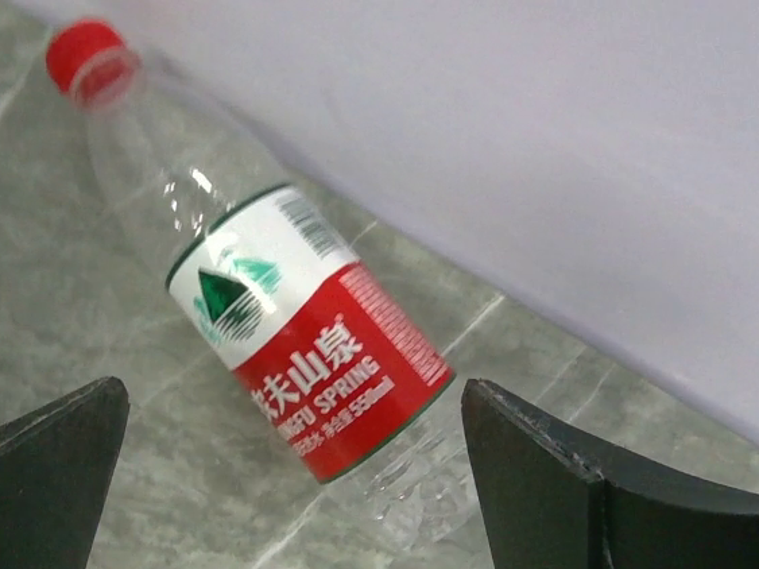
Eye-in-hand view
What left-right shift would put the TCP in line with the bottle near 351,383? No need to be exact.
Right 17 mm

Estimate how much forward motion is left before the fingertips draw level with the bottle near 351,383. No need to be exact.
23 mm

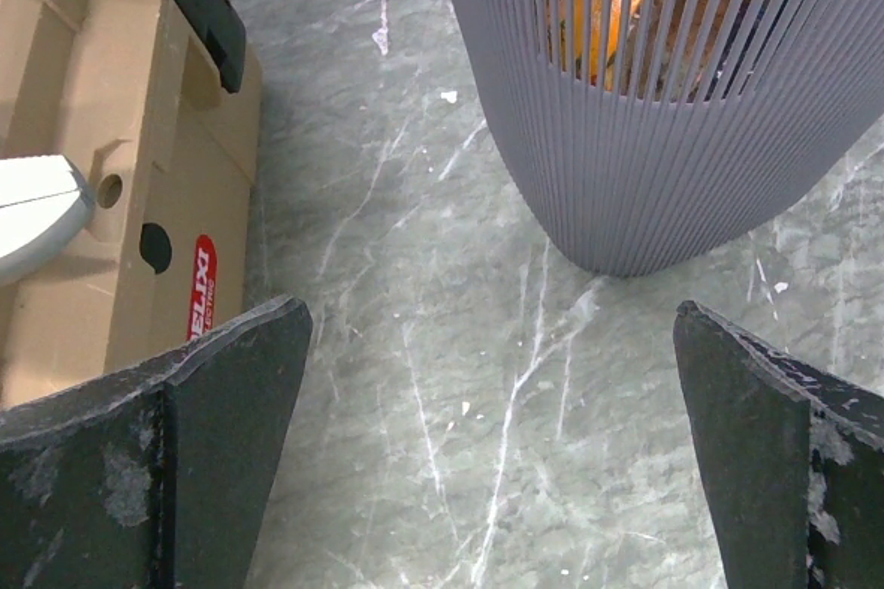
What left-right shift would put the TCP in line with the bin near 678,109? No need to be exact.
Right 63 mm

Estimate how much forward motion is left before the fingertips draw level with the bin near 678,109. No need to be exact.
101 mm

